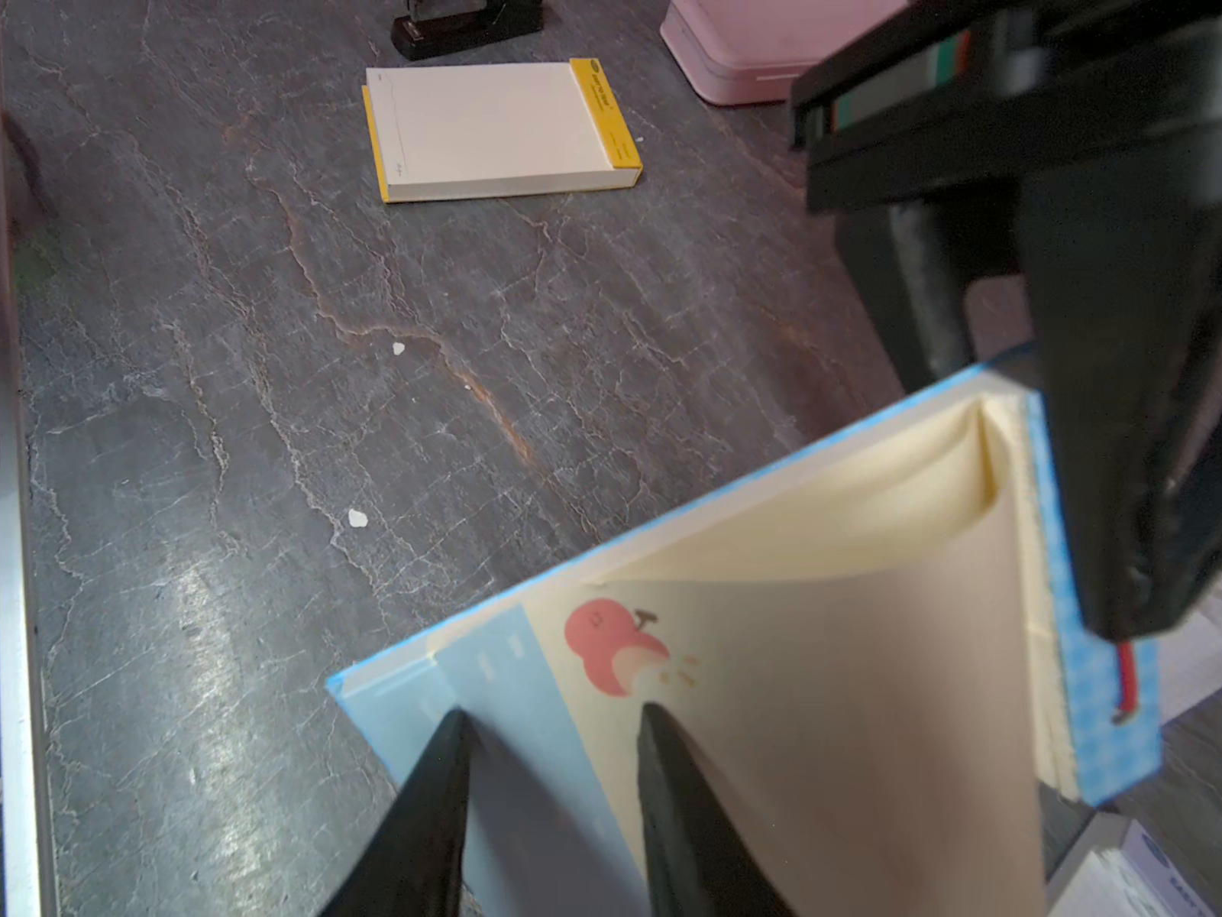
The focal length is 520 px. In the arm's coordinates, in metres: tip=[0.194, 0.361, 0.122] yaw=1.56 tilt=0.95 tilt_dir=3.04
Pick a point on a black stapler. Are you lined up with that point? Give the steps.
Black stapler: pixel (430, 46)
Spot straight below the gripper: (548, 742)
Gap right in the picture ≈ -0.070 m
Gap up in the picture ≈ 0.367 m
Picture right, in the arm's axes = (cos(yaw), sin(yaw)) = (cos(1.56), sin(1.56)) = (0.011, 1.000)
Picture up, in the arm's axes = (-sin(yaw), cos(yaw)) = (-1.000, 0.011)
Move = gap right · picture right + gap up · picture up = -0.070 · (0.011, 1.000) + 0.367 · (-1.000, 0.011) = (-0.368, -0.066) m
Target = tip + move = (0.194, 0.361) + (-0.368, -0.066) = (-0.174, 0.295) m
Distance to move = √((-0.368)² + (-0.066)²) = 0.374 m
Lined up (within 0.02 m)? 0.374 ≥ 0.02, so no
